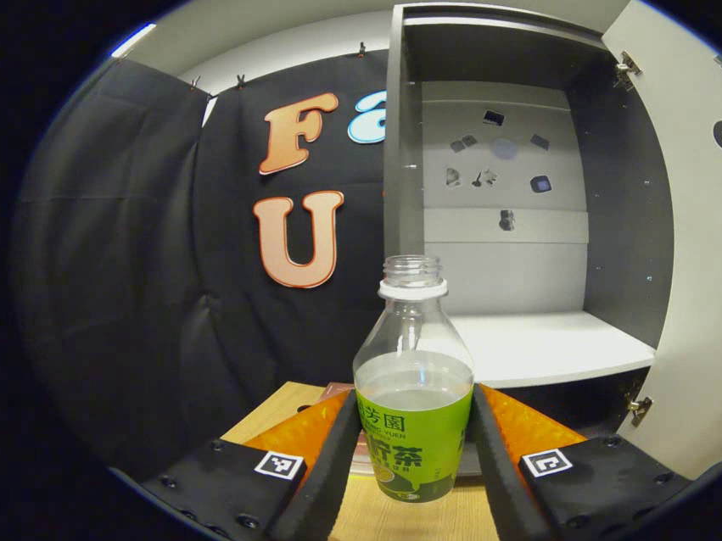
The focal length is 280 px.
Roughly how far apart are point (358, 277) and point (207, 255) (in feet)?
1.740

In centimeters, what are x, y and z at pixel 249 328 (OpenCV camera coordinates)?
(-41.0, 23.1, 90.1)

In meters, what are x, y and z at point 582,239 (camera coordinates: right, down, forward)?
(0.433, -0.072, 0.403)

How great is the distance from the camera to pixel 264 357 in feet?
3.073

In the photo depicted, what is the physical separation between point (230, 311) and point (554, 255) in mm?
962

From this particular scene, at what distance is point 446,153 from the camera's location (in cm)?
48.8

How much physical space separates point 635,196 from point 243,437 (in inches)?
38.54

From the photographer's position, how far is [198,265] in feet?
2.654

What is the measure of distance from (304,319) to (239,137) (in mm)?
748

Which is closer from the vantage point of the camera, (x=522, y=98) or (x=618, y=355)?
(x=618, y=355)

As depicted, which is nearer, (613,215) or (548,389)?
(613,215)

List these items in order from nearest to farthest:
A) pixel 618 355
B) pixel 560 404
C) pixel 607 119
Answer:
1. pixel 618 355
2. pixel 607 119
3. pixel 560 404

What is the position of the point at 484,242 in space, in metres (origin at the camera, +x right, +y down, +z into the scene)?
(0.234, -0.061, 0.474)

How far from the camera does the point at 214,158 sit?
0.792m

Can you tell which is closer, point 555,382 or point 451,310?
point 555,382

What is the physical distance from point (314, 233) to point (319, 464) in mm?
702

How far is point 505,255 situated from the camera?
0.464 metres

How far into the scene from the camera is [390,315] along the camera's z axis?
118 mm

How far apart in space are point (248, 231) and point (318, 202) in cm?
28.8

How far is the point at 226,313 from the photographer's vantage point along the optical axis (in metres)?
0.857

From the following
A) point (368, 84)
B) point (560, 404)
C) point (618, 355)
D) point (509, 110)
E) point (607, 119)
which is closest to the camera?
point (618, 355)

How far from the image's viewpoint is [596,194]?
1.146 feet

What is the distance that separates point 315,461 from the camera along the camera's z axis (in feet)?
0.244
